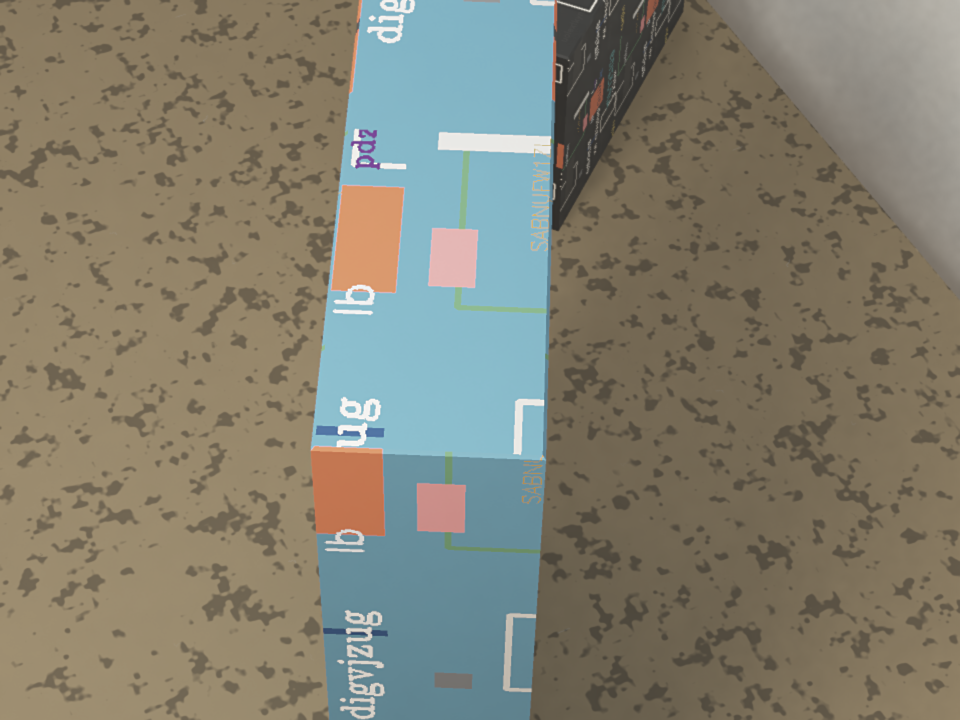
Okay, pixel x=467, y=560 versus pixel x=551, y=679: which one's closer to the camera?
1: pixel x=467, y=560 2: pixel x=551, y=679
1
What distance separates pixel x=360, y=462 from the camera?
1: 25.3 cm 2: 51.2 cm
2
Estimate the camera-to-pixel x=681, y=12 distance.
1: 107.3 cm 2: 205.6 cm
1
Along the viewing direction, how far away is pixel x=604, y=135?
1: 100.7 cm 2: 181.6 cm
1
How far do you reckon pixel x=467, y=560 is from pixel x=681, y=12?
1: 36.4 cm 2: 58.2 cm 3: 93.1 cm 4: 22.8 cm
2
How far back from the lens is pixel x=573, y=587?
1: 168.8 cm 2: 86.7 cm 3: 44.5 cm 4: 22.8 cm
2
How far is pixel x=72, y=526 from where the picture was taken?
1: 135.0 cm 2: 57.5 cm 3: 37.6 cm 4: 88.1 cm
4
